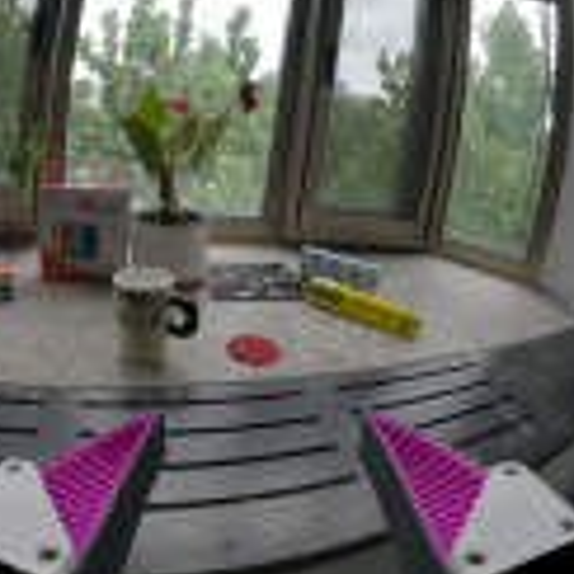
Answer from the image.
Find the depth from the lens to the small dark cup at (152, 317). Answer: 56.7cm
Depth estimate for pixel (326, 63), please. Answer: 107.1cm
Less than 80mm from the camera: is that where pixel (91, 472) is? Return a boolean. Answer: False
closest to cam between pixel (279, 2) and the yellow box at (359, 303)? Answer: The yellow box at (359, 303)
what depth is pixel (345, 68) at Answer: 117.8cm
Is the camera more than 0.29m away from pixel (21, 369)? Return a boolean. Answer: True
